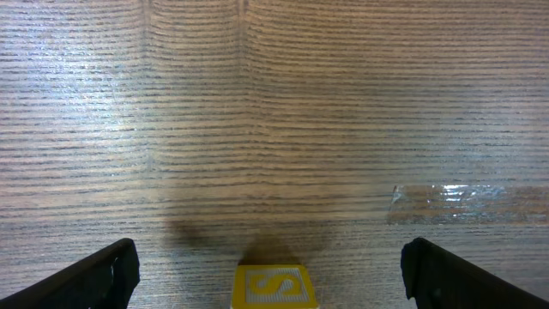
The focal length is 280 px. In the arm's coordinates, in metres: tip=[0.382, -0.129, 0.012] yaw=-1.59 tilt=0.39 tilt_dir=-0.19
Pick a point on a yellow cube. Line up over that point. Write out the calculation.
Yellow cube: pixel (274, 287)
Where the gripper would land: (268, 230)
Error right in the picture ≈ 0.001 m
Error up in the picture ≈ -0.016 m
Picture right, in the arm's axes = (cos(yaw), sin(yaw)) = (cos(-1.59), sin(-1.59)) = (-0.019, -1.000)
Picture up, in the arm's axes = (-sin(yaw), cos(yaw)) = (1.000, -0.019)
Move = error right * picture right + error up * picture up = 0.001 * (-0.019, -1.000) + (-0.016) * (1.000, -0.019) = (-0.016, -0.001) m
Goal = tip + move = (0.382, -0.129) + (-0.016, -0.001) = (0.366, -0.130) m
Length of the move = sqrt((-0.016)^2 + (-0.001)^2) = 0.016 m
Already lined up (within 0.02 m)? 0.016 < 0.02, so yes
